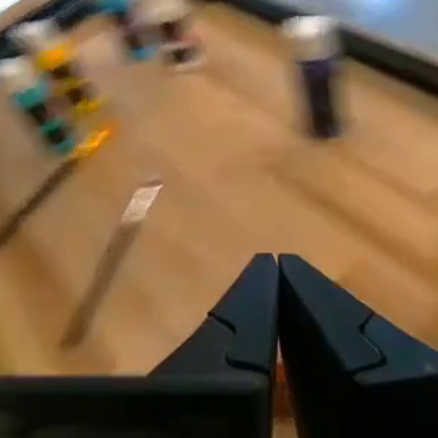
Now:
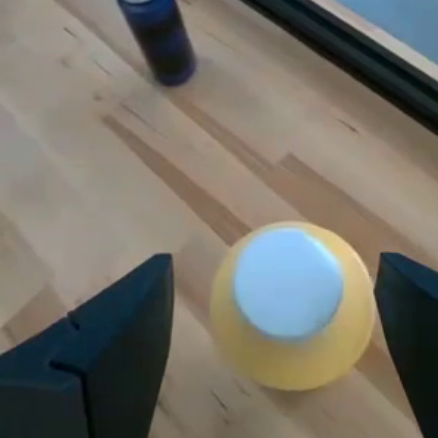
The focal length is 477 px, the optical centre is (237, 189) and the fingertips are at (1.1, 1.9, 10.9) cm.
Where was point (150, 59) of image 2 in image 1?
[313, 114]
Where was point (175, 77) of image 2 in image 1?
[331, 130]
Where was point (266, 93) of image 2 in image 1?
[412, 140]
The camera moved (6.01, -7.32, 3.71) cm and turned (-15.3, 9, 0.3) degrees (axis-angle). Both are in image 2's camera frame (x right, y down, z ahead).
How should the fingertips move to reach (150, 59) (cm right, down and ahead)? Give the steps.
Match in image 1: (313, 114)
Lens distortion: small
With the camera's turn undone = (313, 114) rotated by (15.3, -9, -0.3) degrees = (239, -24)
Parallax in x = 239 - 150 = 89 px
Pixels from centre = 239 - 237 = 2 px
Depth = (focal length * move right - pixels from centre * move ahead) / parallax = (477 * 6.01 - 2 * 3.71) / 89 = (2866.77 - 7.42) / 89 = 2859.35 / 89 = 32.1 cm
Right of the camera = (x - centre x) * depth / focal length = (150 - 237) * 32.1 / 477 = -5.9 cm
Down from the camera = (y - centre y) * depth / focal length = (59 - 189) * 32.1 / 477 = -8.7 cm
Offset = (right, down, depth) - fingertips = (-5.9, -8.7, 32.1) - (1.1, 1.9, 10.9) = (-7.0, -10.6, 21.2) cm
Would closing now pinch that exact spot? no
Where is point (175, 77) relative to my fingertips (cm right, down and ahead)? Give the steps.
Match in image 1: (331, 130)
Lens distortion: small
With the camera's turn undone = (331, 130) rotated by (15.3, -9, -0.3) degrees = (258, -5)
Parallax in x = 258 - 175 = 83 px
Pixels from centre = 258 - 237 = 21 px
Depth = (focal length * move right - pixels from centre * move ahead) / parallax = (477 * 6.01 - 21 * 3.71) / 83 = (2866.77 - 77.91) / 83 = 2788.86 / 83 = 33.6 cm
Right of the camera = (x - centre x) * depth / focal length = (175 - 237) * 33.6 / 477 = -4.4 cm
Down from the camera = (y - centre y) * depth / focal length = (77 - 189) * 33.6 / 477 = -7.9 cm
Offset = (right, down, depth) - fingertips = (-4.4, -7.9, 33.6) - (1.1, 1.9, 10.9) = (-5.5, -9.8, 22.7) cm
Would closing now pinch that exact spot? no
